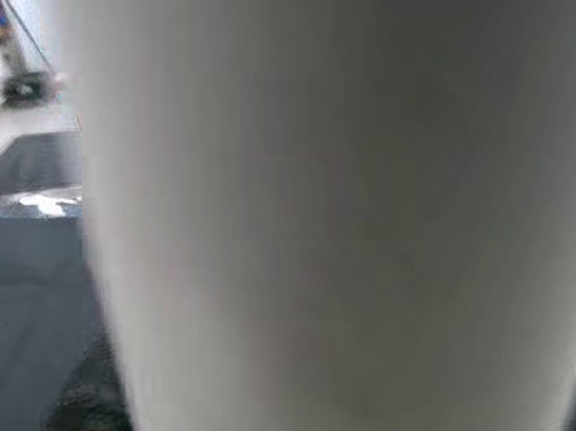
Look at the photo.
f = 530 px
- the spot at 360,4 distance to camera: 38 millimeters
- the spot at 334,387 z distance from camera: 52 millimeters
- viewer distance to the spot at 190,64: 39 millimeters
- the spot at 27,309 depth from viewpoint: 362 millimeters
